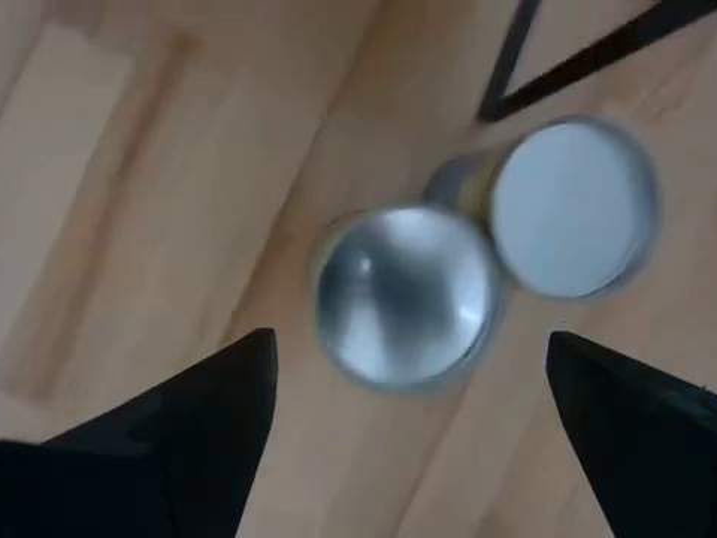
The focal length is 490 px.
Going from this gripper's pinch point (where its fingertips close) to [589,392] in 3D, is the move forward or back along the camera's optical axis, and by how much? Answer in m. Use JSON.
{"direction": "back", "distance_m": 0.020}

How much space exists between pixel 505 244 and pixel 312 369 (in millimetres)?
136

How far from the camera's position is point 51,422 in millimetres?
246

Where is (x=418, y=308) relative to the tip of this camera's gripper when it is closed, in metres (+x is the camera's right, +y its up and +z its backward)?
(0.007, 0.006, -0.064)

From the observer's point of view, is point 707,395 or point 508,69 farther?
point 508,69

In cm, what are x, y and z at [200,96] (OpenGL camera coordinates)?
(-7.9, 8.6, -24.5)

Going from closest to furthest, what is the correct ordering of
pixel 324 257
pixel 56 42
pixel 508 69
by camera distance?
pixel 324 257 → pixel 56 42 → pixel 508 69

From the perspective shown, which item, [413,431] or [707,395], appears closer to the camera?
[707,395]

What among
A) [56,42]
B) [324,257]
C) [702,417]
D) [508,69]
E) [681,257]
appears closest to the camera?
[702,417]

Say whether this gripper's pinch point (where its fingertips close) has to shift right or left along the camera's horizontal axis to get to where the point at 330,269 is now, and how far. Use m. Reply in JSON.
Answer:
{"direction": "left", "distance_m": 0.024}

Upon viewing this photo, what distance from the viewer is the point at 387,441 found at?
27.3cm

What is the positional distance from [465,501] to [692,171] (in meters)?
0.24

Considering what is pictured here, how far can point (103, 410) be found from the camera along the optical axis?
9.82 inches

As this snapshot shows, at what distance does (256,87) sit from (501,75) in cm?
13.2

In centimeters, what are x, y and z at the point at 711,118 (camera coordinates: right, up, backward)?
(21.4, 9.1, -28.3)

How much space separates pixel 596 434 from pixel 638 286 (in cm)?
23.7

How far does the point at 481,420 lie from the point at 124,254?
0.705ft

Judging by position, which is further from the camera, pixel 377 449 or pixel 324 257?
pixel 377 449

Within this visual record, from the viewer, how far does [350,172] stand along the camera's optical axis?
0.26 m

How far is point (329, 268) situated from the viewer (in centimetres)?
16.5

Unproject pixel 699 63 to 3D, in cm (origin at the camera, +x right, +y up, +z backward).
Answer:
(20.4, 12.3, -27.8)

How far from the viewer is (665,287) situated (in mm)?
288

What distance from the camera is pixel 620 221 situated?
0.18 metres

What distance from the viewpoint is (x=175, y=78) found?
242 mm

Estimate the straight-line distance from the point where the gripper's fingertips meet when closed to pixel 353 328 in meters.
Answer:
0.06

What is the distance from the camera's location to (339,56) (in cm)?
25.2

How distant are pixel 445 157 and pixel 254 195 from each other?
0.10 metres
